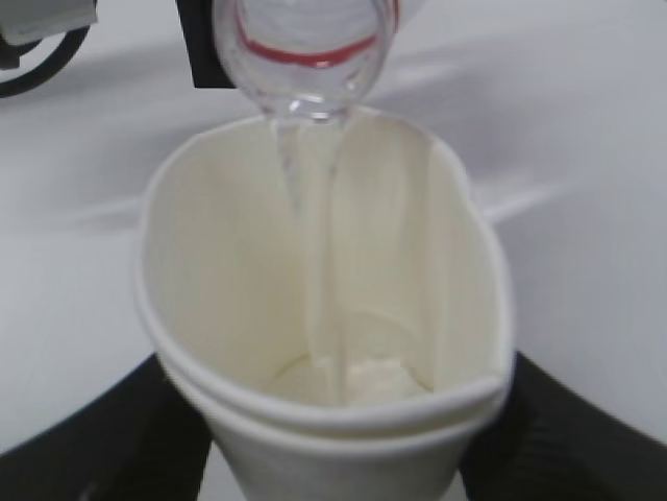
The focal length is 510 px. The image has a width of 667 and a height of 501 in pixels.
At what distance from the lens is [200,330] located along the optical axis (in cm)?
10.9

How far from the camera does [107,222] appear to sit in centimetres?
26.1

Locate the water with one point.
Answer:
[307,177]

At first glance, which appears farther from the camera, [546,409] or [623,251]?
[623,251]

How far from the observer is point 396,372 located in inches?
6.28

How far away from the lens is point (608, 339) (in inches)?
7.43

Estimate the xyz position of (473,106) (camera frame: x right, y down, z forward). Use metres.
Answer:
(0.083, -0.075, 0.309)

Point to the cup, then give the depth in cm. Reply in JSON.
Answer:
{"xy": [239, 303], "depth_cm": 13.6}

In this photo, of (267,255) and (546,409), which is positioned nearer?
(546,409)

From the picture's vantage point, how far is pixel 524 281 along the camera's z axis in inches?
8.28

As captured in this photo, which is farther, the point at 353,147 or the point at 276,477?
the point at 353,147

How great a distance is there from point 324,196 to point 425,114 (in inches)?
7.64

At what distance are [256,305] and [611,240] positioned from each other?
0.163 meters

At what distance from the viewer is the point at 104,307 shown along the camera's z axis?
221 mm

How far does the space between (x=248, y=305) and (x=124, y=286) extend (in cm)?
11.3

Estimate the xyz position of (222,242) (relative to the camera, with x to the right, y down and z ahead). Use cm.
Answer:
(-2.8, 0.3, 12.5)

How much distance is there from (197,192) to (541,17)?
363 millimetres

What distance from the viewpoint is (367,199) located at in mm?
131

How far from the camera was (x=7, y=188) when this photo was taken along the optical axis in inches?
11.44
